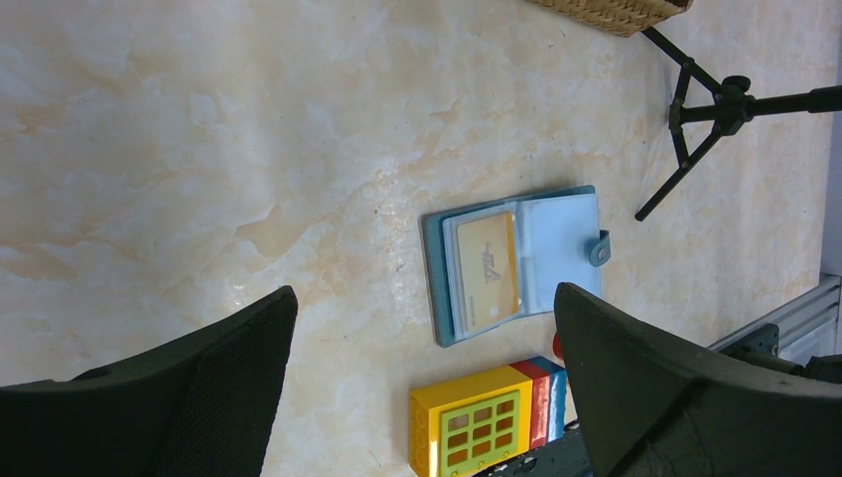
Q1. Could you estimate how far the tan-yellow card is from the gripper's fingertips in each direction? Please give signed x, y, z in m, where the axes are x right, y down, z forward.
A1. (0.045, -0.023, 0.180)

